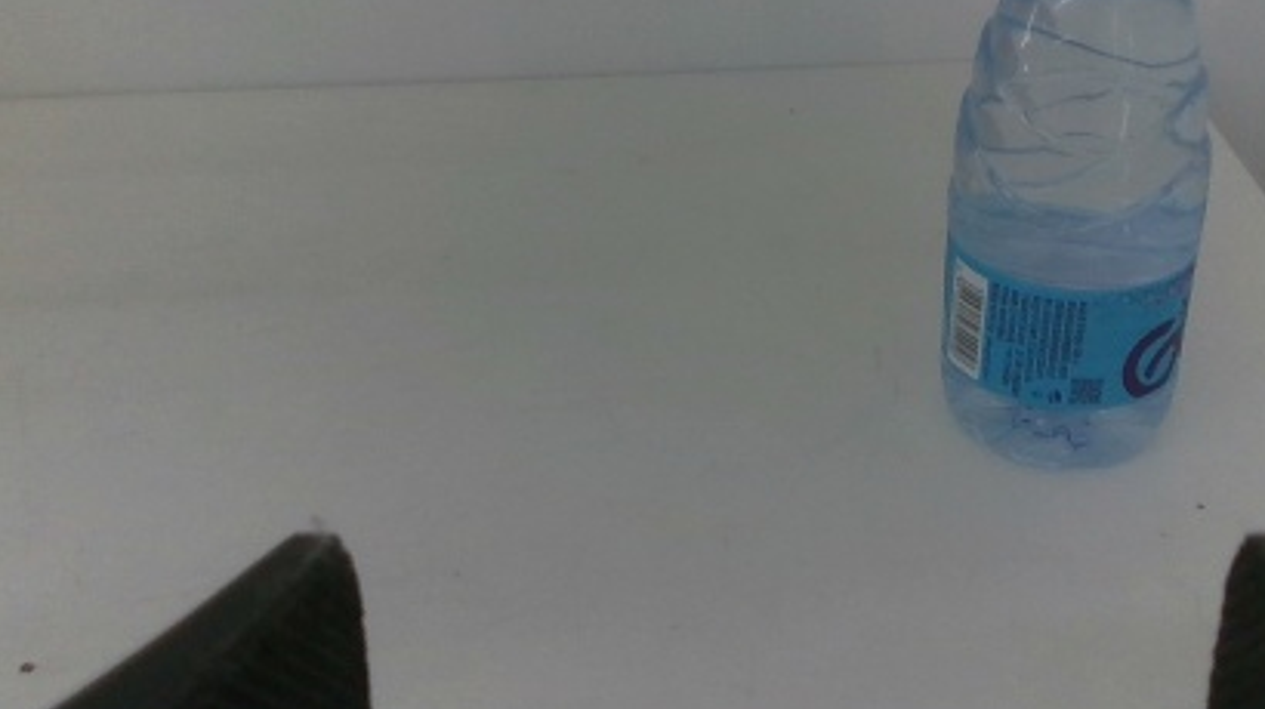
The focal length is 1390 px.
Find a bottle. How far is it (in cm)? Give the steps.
Pixel: (1081, 118)
Edges: (959, 132), (1207, 158)
Apparent size = sqrt((1207 - 959)**2 + (158 - 132)**2) = 249 px
Real size ~ 6.2 cm
Distance from the camera = focal length * real size / apparent size = 1390 * 6.2 / 249 = 34.6 cm
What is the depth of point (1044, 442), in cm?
38.6
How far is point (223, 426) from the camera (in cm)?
42.3
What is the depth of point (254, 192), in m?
0.556
